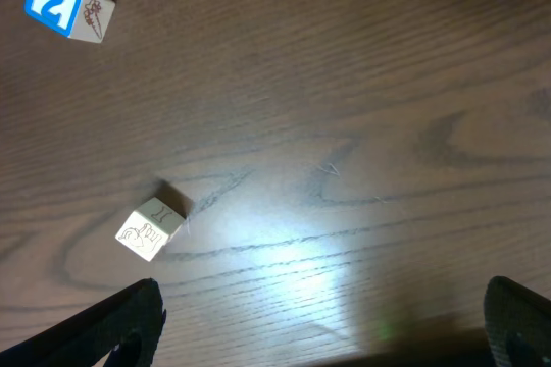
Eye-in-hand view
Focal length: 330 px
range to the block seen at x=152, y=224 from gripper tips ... 18.3 centimeters
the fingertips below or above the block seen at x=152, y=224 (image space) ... below
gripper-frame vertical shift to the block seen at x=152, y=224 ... down: 5.4 centimeters
